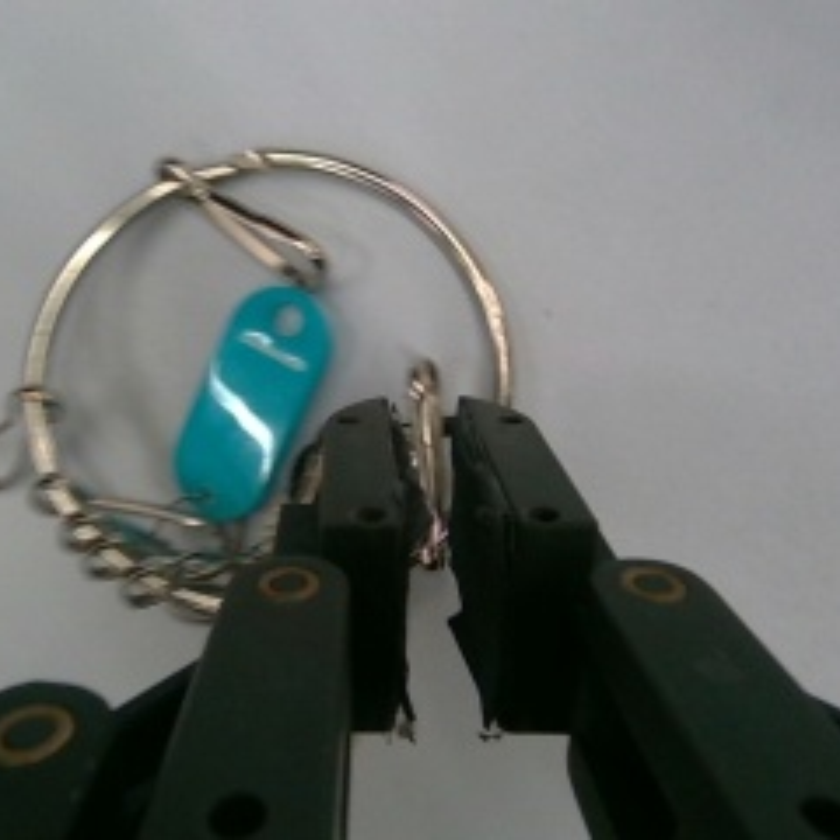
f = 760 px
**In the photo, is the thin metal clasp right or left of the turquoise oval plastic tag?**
Right

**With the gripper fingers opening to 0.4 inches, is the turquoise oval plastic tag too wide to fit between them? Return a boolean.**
True

